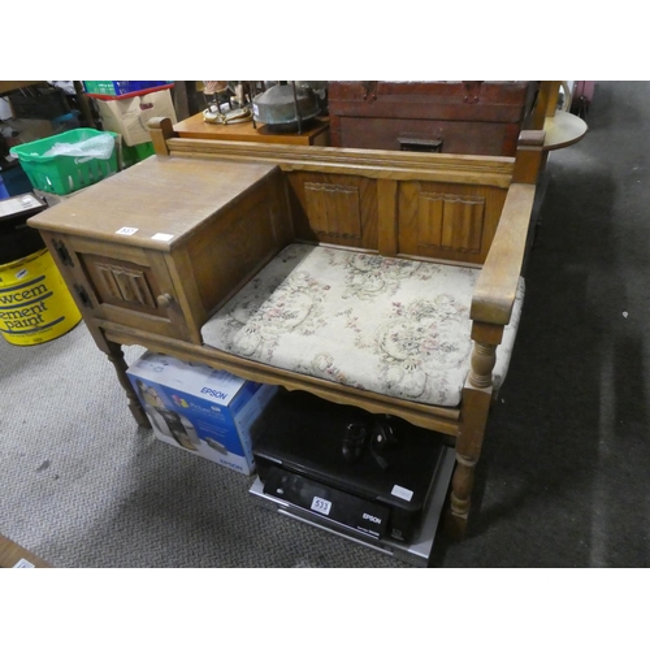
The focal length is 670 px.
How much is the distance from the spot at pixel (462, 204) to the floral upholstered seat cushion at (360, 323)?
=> 30.6 cm
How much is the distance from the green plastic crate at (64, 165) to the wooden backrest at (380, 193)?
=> 119.2 cm
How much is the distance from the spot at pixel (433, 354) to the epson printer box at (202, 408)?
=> 50.1 cm
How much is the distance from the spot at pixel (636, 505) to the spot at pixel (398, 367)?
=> 60.0 cm
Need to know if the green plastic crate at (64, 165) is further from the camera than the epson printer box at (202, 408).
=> yes
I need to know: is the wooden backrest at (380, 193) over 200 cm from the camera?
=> no
